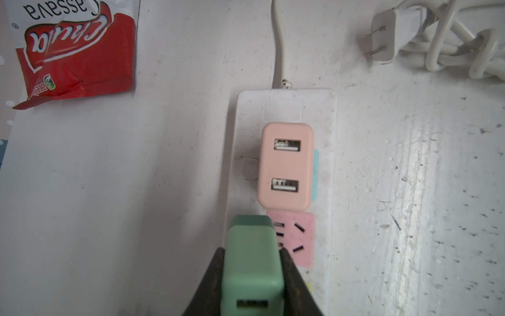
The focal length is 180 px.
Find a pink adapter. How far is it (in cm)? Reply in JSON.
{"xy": [285, 164], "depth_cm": 8.6}
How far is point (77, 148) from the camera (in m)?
0.23
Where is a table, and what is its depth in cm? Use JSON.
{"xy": [109, 191], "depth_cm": 20.7}
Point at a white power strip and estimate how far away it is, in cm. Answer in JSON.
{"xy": [324, 136], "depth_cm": 12.6}
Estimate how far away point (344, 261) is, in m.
0.14
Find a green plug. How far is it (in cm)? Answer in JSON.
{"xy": [250, 246], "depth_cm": 8.3}
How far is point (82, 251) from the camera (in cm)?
20.7
